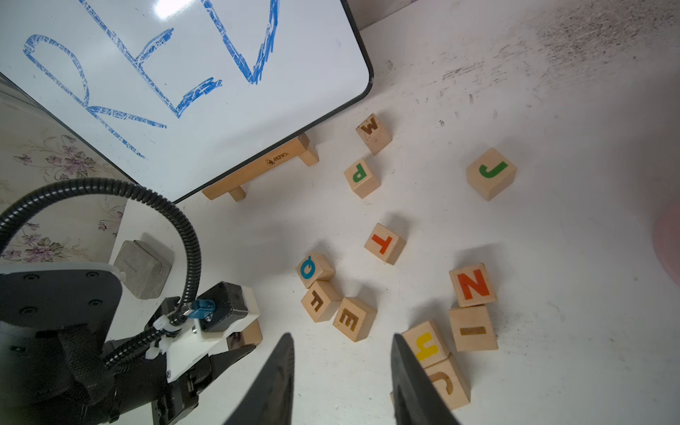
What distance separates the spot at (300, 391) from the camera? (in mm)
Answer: ~274 millimeters
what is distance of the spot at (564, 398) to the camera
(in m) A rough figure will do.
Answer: ~0.18 meters
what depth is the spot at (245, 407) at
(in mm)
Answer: ~62 millimeters
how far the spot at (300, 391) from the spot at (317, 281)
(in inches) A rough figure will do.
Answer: ~5 inches
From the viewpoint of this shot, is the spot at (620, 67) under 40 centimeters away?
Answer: yes
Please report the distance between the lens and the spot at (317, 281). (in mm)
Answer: ~272 millimeters
